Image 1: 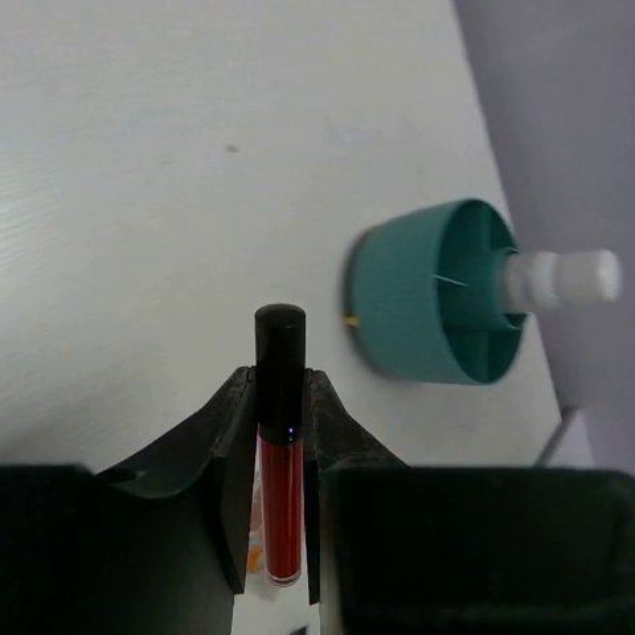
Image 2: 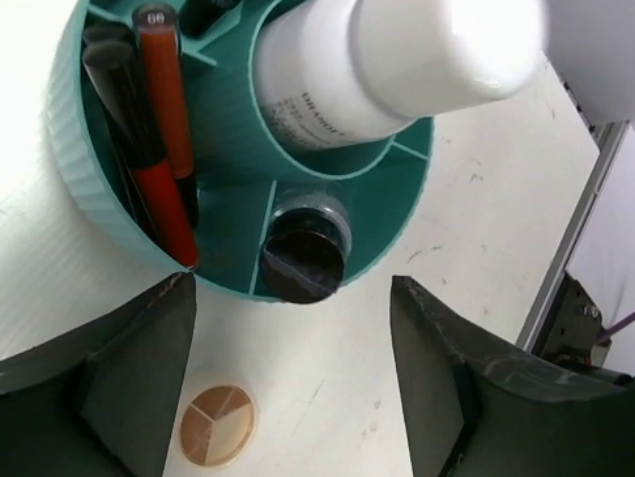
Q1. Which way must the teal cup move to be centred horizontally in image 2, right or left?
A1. right

